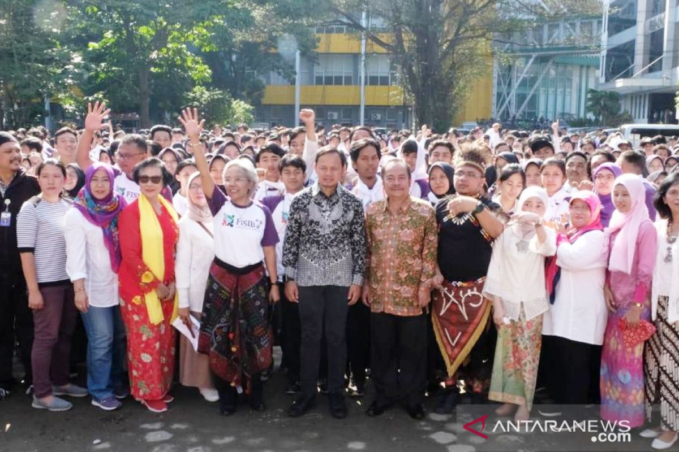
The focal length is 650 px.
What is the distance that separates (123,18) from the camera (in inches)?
818

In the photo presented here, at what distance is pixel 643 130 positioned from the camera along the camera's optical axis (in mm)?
16609

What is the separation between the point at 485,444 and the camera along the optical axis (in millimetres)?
3926

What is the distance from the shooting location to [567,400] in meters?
4.22

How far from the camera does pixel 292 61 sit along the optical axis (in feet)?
131

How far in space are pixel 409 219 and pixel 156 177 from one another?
1.66 meters

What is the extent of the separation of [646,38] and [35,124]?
3307 centimetres

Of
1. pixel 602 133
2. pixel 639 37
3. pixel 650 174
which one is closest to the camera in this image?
pixel 650 174

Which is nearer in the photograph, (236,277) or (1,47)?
(236,277)

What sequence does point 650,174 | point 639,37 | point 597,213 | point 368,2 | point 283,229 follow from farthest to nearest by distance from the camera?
point 639,37 → point 368,2 → point 650,174 → point 283,229 → point 597,213

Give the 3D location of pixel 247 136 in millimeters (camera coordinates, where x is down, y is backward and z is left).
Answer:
(-1546, -11281, 1586)

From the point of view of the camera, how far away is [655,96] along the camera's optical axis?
1499 inches

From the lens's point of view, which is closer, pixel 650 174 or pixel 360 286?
pixel 360 286

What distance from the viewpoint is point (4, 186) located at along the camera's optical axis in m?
4.46

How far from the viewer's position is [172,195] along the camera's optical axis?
219 inches

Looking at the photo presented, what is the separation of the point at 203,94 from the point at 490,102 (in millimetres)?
19921

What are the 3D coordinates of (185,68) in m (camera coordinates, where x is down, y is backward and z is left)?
(-6.03, -25.05, 5.90)

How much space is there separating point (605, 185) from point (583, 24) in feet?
81.3

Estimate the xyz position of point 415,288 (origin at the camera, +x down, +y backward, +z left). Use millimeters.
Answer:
(399, -4133, -481)

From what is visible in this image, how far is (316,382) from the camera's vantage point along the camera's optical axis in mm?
4344

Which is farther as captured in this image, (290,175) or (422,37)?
(422,37)

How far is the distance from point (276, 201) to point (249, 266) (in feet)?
2.80

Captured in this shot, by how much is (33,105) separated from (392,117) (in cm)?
2549
